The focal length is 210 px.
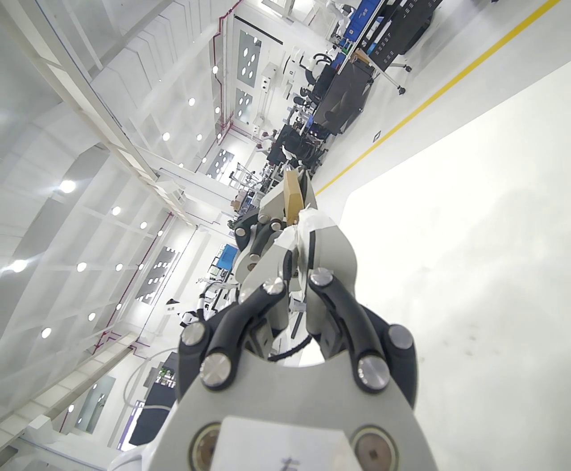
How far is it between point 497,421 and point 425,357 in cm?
9.9

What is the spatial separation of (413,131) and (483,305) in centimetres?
191.6

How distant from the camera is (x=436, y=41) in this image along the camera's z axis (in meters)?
2.026

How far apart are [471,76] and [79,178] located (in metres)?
4.700

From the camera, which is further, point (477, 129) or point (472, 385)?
point (477, 129)

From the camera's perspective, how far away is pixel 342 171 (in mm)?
2971

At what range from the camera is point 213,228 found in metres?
6.060

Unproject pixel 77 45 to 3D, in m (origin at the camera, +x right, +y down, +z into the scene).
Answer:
(-2.393, -1.939, 2.032)

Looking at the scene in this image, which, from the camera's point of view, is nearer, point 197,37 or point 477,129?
point 477,129

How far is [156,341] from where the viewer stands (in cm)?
518.0

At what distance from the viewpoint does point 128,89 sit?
2.823m

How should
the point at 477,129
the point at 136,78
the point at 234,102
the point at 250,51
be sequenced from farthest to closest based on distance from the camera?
the point at 234,102, the point at 250,51, the point at 136,78, the point at 477,129

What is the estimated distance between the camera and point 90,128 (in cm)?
268.0

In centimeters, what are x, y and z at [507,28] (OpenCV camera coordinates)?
(136.9, -121.8, 117.7)

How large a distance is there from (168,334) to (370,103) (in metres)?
6.795

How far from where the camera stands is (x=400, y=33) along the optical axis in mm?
1862

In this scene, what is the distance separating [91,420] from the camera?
154.84 inches

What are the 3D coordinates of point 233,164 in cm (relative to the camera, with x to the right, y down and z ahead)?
(-165.9, -163.7, 618.6)

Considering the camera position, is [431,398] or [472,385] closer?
[472,385]

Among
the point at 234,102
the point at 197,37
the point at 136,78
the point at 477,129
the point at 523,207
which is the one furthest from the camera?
the point at 234,102

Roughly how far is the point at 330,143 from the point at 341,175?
177.6 centimetres

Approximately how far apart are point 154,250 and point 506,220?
674.9cm

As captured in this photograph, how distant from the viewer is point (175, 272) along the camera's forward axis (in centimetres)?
567.7
